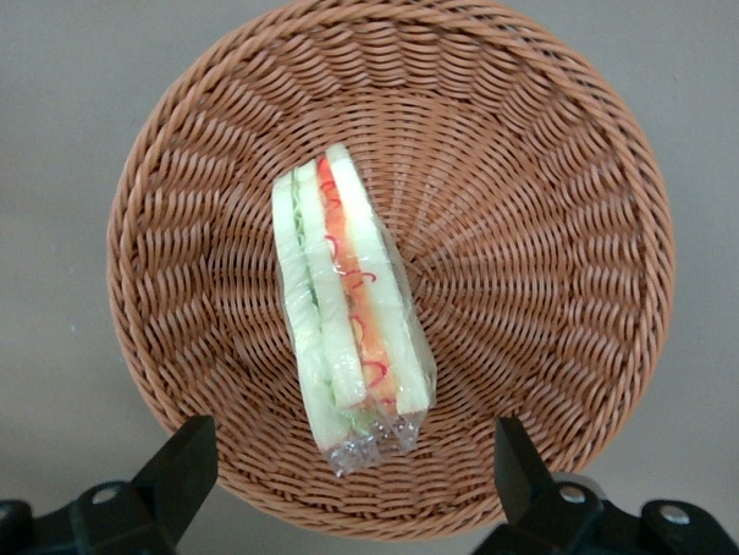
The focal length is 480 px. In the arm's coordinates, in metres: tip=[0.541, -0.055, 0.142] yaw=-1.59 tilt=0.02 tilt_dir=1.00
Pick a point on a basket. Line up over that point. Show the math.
Basket: at (536, 218)
Going straight down, the gripper lands at: (362, 404)
Offset right in the picture ≈ 0.095 m
Offset up in the picture ≈ 0.065 m
Picture right, in the arm's axes = (cos(yaw), sin(yaw)) = (cos(-1.59), sin(-1.59)) = (-0.019, -1.000)
Picture up, in the arm's axes = (-sin(yaw), cos(yaw)) = (1.000, -0.019)
Move = offset right · picture right + offset up · picture up = 0.095 · (-0.019, -1.000) + 0.065 · (1.000, -0.019) = (0.063, -0.096) m
Goal = tip + move = (0.541, -0.055) + (0.063, -0.096) = (0.604, -0.151) m
Distance to move = √(0.063² + (-0.096)²) = 0.115 m
Lined up already (within 0.02 m)? 0.115 ≥ 0.02, so no
